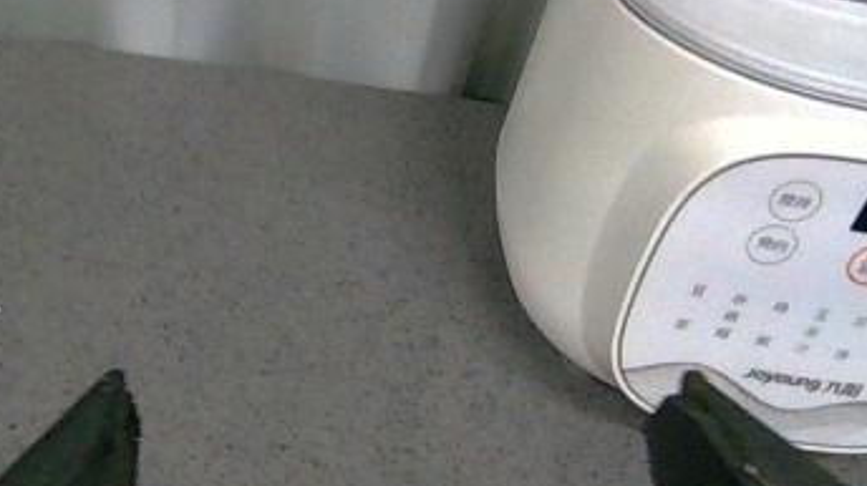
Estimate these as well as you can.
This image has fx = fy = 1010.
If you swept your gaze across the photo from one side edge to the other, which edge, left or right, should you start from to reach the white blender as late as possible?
Left.
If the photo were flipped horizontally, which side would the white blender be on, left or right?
Left.
